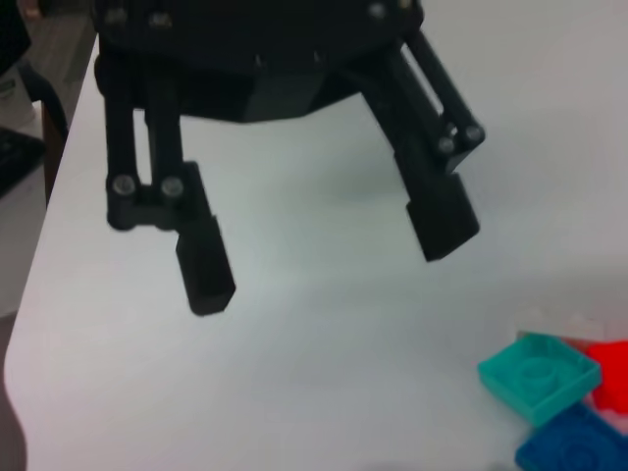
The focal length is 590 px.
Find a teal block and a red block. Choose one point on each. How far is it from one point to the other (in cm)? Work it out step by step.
Teal block: pixel (540, 375), depth ≈ 22.2 cm
Red block: pixel (611, 355), depth ≈ 22.7 cm
Offset across the image ≈ 3.0 cm
Depth offset = 22.7 − 22.2 = 0.5 cm
Distance = √(offset across the image² + depth offset²) = √(3.0² + 0.5²) = 3.0 cm
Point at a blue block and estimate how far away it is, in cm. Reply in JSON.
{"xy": [576, 442], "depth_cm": 20.9}
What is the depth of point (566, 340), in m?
0.237
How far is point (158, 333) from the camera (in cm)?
28.1
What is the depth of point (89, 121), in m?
0.401
